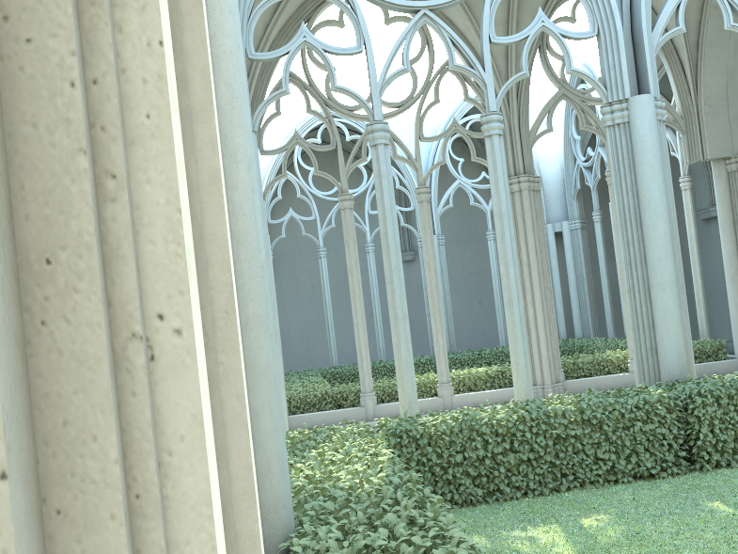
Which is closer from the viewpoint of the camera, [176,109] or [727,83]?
[176,109]

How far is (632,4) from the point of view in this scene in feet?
31.3

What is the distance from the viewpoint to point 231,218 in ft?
13.7

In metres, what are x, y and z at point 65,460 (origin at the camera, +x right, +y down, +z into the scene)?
(-0.14, 0.09, 0.40)

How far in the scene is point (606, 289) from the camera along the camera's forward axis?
20478 mm

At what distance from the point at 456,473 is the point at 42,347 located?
25.3ft

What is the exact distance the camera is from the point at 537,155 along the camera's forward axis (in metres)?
23.3

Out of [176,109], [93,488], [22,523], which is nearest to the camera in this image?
[22,523]

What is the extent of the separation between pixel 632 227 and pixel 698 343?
6.53m

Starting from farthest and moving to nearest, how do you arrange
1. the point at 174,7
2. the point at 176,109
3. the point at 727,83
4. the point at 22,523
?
the point at 727,83, the point at 174,7, the point at 176,109, the point at 22,523

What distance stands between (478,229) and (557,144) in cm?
441

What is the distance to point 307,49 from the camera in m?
13.8

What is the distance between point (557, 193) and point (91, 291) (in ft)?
76.5

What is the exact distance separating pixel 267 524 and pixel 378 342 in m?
18.0

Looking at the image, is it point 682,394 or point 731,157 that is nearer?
point 682,394

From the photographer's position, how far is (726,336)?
22.9 metres

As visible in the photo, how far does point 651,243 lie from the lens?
29.7 ft

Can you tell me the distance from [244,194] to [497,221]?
537 cm

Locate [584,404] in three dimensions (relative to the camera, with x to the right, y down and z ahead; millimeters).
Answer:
(2089, 1241, 7998)

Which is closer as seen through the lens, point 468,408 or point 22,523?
point 22,523

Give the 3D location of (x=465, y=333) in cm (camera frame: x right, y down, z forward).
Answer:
(310, 181, 2656)

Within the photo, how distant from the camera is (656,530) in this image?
625 centimetres

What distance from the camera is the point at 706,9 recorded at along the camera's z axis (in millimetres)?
13793
